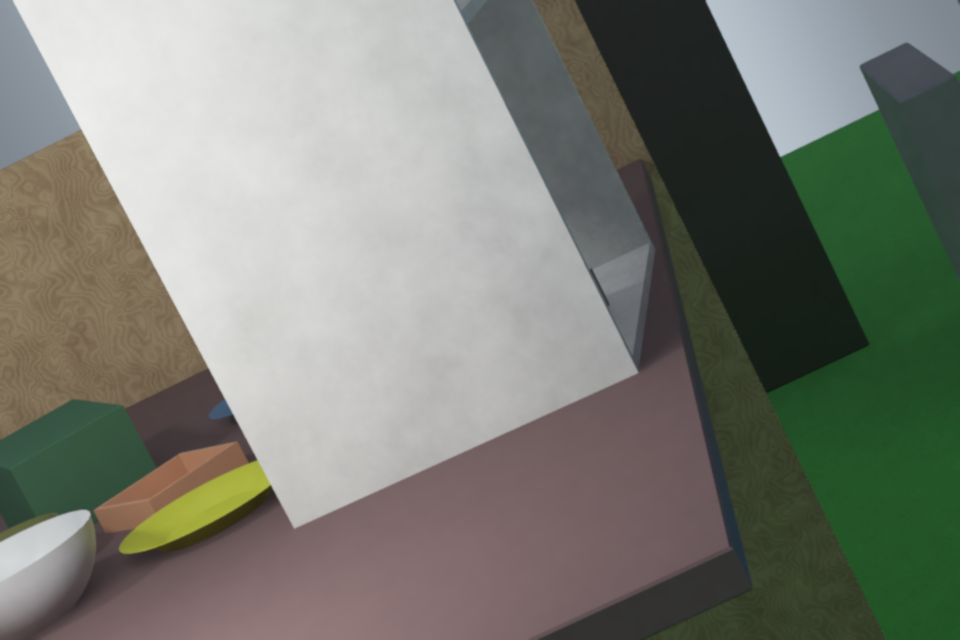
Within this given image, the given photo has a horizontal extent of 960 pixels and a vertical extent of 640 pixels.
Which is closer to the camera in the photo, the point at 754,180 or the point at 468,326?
the point at 468,326

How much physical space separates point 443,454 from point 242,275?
21.5 cm

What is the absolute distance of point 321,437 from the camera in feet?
6.374

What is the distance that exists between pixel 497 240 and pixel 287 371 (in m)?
0.202

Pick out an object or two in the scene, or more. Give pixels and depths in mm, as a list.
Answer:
- plate [202, 512]: 2174 mm
- tray [135, 496]: 2337 mm

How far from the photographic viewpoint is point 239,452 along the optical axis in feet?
7.524

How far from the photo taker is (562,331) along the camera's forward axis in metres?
1.901

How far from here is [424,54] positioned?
1858mm

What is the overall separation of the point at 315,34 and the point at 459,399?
311mm

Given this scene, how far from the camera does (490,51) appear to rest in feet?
7.521

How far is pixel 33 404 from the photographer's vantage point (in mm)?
3003

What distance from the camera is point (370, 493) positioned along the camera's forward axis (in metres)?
1.950

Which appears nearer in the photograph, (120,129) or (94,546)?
(120,129)

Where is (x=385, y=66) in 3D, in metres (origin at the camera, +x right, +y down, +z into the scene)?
(-0.073, -0.196, 1.864)

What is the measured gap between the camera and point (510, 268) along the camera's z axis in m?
1.893

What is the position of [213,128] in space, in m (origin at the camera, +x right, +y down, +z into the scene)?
(-0.209, -0.150, 1.889)

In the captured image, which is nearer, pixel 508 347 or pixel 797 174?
pixel 508 347

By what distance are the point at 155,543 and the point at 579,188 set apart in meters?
0.535
